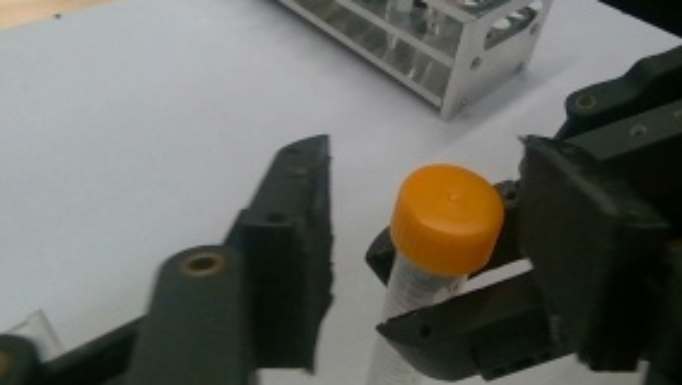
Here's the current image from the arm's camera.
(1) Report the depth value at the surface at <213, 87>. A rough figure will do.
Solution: About 33 cm.
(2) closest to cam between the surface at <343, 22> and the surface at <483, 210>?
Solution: The surface at <483, 210>.
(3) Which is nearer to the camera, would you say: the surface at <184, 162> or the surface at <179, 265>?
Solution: The surface at <179, 265>.
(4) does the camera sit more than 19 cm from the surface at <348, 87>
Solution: Yes.
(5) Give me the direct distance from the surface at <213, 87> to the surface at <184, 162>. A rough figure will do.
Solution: About 7 cm.
